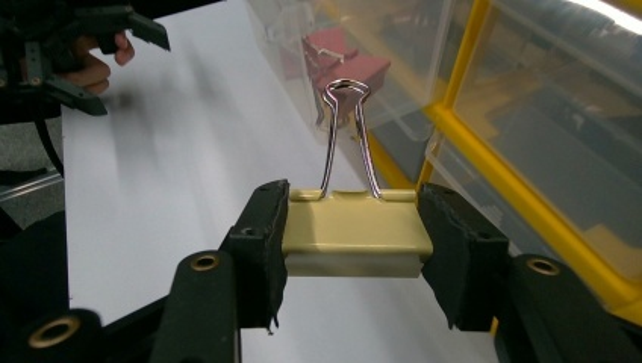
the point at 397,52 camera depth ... 15.3cm
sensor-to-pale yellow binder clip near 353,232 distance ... 7.9cm
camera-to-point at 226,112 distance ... 38.1cm
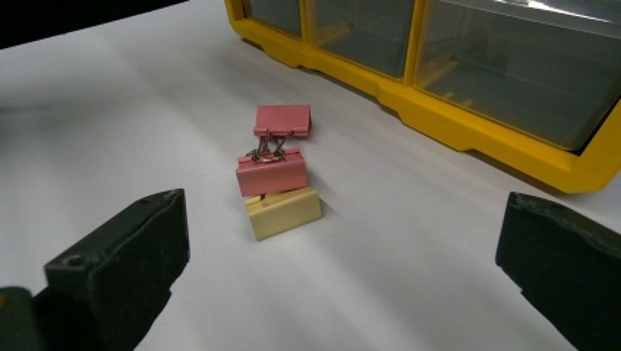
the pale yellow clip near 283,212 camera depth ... 18.2cm
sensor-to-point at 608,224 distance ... 17.4cm
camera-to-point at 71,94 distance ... 33.9cm
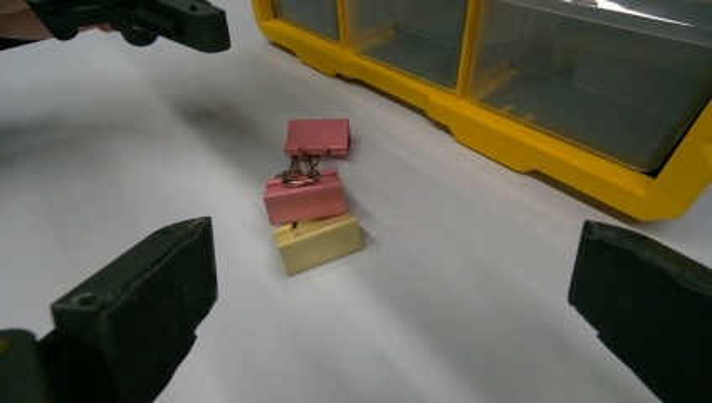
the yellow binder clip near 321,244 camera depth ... 18.2cm
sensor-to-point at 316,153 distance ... 23.7cm
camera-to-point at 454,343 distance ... 15.4cm
